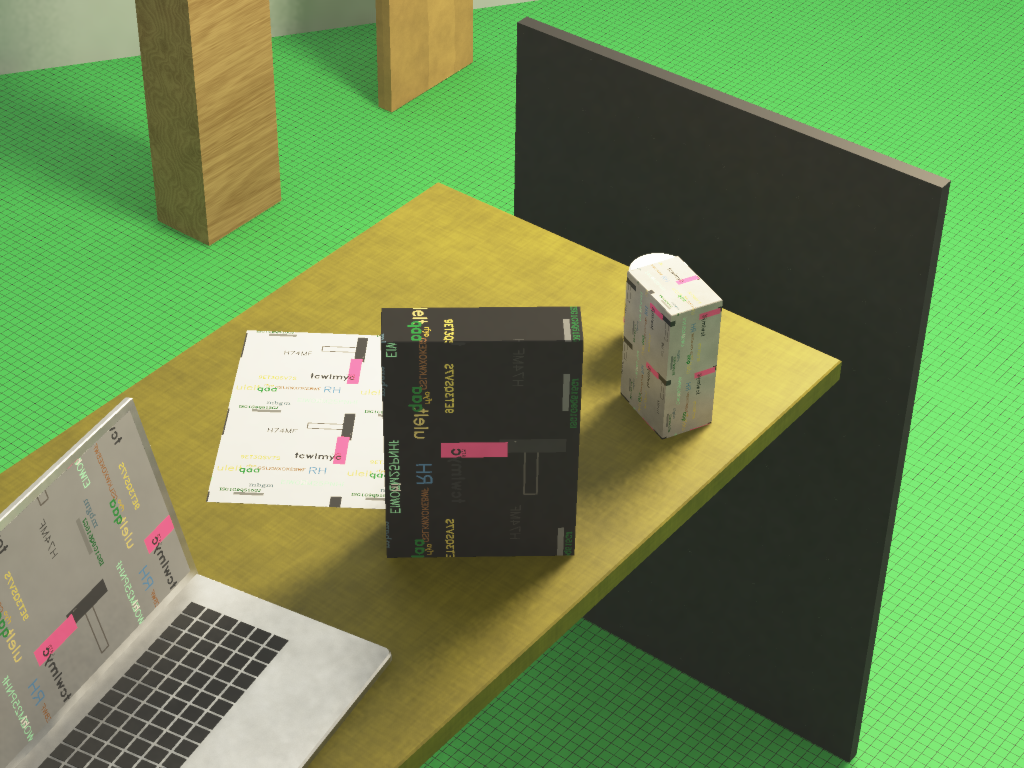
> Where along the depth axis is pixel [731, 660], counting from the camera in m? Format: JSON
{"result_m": 3.11}
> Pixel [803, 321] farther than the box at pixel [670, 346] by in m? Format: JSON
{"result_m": 0.44}
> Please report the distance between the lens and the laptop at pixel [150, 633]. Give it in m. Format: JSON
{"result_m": 2.08}
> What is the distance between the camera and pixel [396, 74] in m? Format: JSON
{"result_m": 4.38}
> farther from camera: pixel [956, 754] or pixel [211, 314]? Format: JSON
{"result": "pixel [211, 314]"}
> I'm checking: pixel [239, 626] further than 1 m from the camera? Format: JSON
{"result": true}
